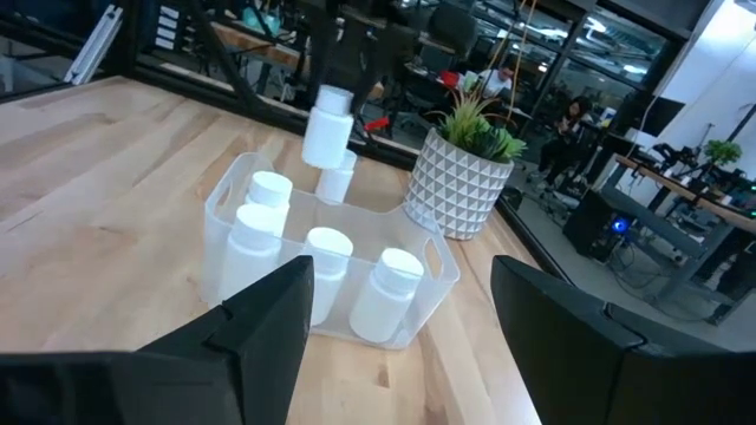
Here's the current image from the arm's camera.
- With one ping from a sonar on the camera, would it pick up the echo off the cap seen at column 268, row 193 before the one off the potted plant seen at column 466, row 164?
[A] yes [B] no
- A
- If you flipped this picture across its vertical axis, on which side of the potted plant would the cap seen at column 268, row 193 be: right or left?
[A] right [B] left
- A
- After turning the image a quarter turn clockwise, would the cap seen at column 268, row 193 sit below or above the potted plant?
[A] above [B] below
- A
